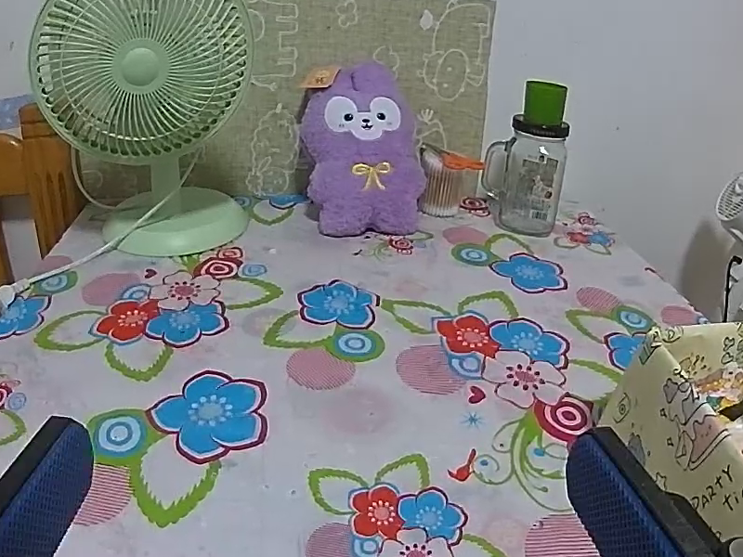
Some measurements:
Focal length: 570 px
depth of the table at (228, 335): 0.483 meters
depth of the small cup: 0.725 meters
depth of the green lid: 0.634 meters
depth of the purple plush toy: 0.654 meters
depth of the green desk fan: 0.494 meters
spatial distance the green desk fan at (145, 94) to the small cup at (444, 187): 0.399 meters
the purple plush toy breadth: 0.123 meters
